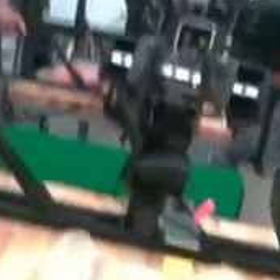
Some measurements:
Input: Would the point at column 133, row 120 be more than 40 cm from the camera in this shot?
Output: Yep
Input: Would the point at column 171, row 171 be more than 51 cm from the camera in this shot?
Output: Yep
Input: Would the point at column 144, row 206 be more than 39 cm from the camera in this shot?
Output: Yep
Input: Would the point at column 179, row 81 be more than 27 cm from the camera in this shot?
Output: Yep
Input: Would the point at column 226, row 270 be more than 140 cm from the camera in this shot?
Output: Nope
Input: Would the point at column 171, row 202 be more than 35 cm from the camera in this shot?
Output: Yep
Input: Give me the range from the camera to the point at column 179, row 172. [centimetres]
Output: About 65.1 cm
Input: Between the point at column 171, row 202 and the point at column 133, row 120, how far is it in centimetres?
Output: About 13.6 cm
